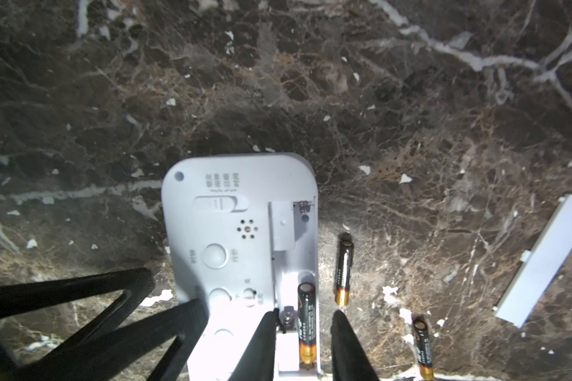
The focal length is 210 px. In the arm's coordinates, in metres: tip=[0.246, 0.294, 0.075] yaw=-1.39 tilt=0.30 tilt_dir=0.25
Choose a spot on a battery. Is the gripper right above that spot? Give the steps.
Battery: at (346, 246)
Where the gripper would land: (304, 293)
Gap right in the image ≈ 0.028 m
Gap up in the image ≈ 0.009 m
Image right, in the arm's axes = (cos(yaw), sin(yaw)) = (cos(-1.39), sin(-1.39)) = (0.180, -0.984)
Image up, in the arm's axes = (-sin(yaw), cos(yaw)) = (0.984, 0.180)
Move = gap right × image right + gap up × image up = 0.028 × (0.180, -0.984) + 0.009 × (0.984, 0.180) = (0.014, -0.026) m
New position = tip + move = (0.246, 0.294) + (0.014, -0.026) = (0.260, 0.268) m
Distance to move = √(0.014² + (-0.026)²) = 0.030 m
Lined up (within 0.02 m)? 0.030 ≥ 0.02, so no
